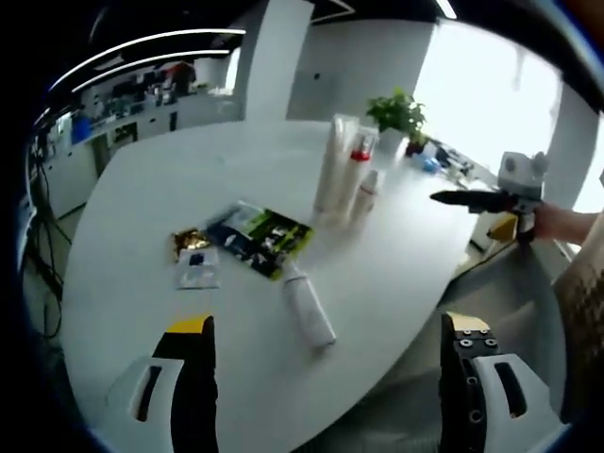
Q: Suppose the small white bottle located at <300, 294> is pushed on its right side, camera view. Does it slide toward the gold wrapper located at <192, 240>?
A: Yes
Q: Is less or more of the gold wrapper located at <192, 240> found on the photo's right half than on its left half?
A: Less
